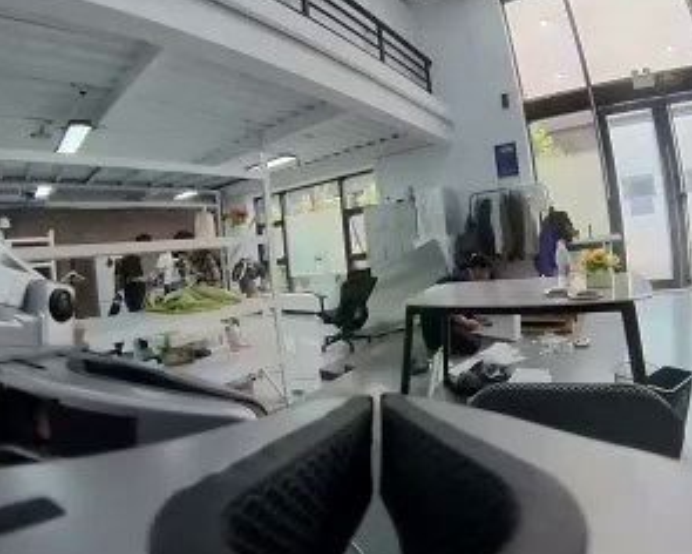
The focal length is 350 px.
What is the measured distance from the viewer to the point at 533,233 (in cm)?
391.4

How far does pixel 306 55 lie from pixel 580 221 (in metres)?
3.957

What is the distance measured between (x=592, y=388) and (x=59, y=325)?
0.656m

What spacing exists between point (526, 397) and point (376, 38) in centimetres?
433.8

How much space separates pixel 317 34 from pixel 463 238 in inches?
122.43

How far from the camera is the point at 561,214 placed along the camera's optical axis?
3.711m

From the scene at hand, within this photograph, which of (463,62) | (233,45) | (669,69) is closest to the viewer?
(233,45)

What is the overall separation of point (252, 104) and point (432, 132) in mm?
2319

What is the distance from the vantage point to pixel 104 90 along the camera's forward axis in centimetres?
260.5

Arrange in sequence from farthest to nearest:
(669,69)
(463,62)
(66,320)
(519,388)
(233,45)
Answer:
(463,62), (669,69), (233,45), (519,388), (66,320)

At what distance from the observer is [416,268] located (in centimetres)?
475.1

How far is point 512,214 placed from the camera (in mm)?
4040

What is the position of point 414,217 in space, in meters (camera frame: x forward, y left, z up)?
(4.851, -0.957, 0.835)

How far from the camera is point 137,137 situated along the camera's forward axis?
12.484ft

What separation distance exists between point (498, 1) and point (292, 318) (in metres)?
6.124

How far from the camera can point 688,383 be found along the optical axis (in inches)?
46.84

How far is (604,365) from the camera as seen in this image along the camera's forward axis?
2.194 m

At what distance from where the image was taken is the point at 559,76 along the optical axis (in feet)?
12.546

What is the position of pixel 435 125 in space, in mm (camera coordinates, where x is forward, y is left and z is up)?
(4340, -1189, 2017)

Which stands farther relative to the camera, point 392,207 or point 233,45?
point 392,207

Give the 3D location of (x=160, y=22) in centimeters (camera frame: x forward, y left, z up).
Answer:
(154.3, 106.7, 136.5)

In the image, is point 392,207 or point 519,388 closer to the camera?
point 519,388
